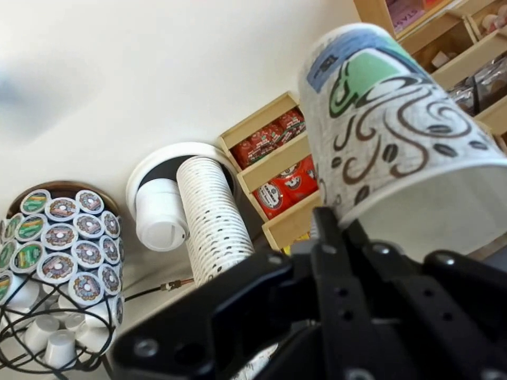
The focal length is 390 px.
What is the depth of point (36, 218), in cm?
60.8
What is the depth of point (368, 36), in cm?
19.1
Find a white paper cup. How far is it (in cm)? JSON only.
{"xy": [384, 126], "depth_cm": 14.6}
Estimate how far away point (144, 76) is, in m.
0.626
